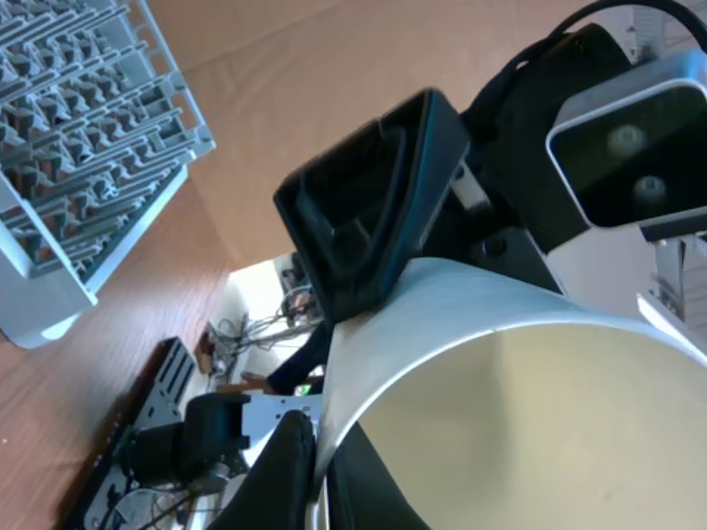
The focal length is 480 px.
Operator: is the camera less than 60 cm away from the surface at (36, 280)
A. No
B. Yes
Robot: B
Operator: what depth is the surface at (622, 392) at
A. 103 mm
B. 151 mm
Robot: A
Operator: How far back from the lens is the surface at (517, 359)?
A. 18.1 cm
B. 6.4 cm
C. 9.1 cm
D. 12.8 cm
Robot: D
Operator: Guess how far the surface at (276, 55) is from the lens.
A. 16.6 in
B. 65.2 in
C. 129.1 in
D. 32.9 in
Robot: D
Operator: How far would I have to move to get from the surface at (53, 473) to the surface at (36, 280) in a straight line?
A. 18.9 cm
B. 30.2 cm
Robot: A
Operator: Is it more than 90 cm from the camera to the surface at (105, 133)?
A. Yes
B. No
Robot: B
